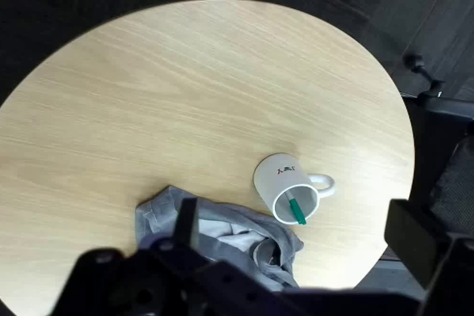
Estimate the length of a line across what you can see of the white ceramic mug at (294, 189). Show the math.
Real size ~ 13.1 cm
Edges: (265, 159), (315, 210)
Size in pixels = sqrt((315 - 265)**2 + (210 - 159)**2) = 71 px
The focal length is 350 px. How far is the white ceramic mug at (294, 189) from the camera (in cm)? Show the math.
Depth = focal length * real size / size in pixels = 350 * 13.1 / 71 = 64.6 cm
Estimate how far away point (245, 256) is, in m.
0.760
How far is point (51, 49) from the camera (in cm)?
114.4
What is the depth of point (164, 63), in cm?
54.0
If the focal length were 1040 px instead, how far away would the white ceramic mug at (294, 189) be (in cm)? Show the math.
Depth = focal length * real size / size in pixels = 1040 * 13.1 / 71 = 191.9 cm
